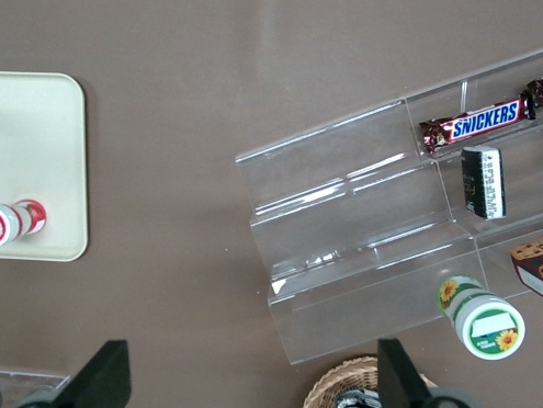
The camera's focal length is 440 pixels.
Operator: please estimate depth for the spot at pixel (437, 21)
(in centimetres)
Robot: Roughly 53.3 centimetres
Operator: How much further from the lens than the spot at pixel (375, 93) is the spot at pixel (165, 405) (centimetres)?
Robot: Roughly 10.2 centimetres
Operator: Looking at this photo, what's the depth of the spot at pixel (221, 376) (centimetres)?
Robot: Roughly 63.6 centimetres
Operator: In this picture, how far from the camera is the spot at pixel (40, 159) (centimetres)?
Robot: Roughly 60.7 centimetres
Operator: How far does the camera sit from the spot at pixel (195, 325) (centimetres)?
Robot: Roughly 62.6 centimetres
